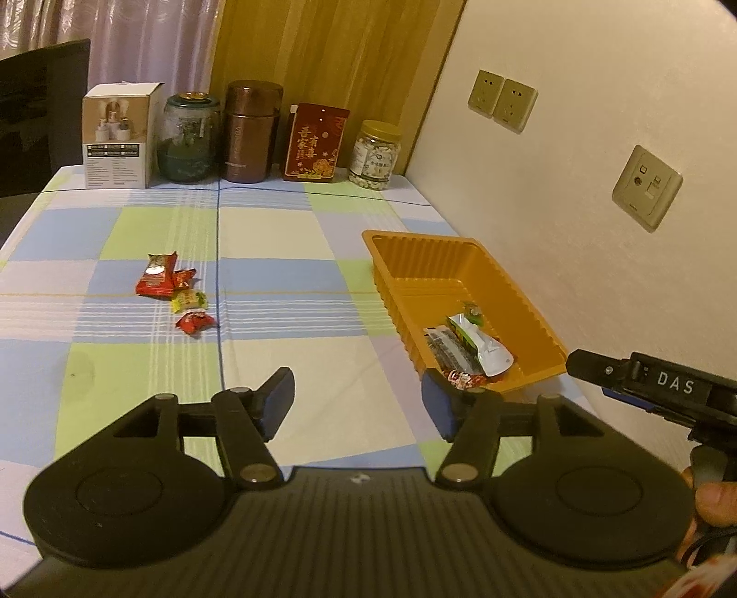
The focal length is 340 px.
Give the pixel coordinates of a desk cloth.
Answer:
(276,257)

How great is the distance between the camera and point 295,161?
2.108 ft

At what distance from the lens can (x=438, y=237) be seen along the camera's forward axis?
50.7 centimetres

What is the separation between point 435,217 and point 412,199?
0.253 ft

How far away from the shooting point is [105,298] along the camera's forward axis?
0.333 m

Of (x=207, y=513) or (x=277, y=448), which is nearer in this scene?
(x=207, y=513)

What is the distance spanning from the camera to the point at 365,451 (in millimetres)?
295

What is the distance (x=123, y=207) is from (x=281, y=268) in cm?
31.1

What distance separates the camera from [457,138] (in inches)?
26.27

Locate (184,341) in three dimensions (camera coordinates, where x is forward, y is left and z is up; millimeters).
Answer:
(334, 185, -54)

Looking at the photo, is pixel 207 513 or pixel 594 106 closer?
pixel 207 513

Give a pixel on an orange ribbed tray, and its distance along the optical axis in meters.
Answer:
(465, 272), 0.540 meters

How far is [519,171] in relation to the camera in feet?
1.719

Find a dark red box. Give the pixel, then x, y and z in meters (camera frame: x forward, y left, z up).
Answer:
(316, 142), at (0.631, 0.083, 0.292)

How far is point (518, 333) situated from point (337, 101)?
590 millimetres

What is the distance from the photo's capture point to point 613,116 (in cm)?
34.0

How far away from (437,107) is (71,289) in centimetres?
79.9

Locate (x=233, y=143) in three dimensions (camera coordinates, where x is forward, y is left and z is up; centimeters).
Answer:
(57.5, 23.3, 27.7)

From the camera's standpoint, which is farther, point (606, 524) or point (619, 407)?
point (619, 407)

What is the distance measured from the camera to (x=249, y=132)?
0.565 m
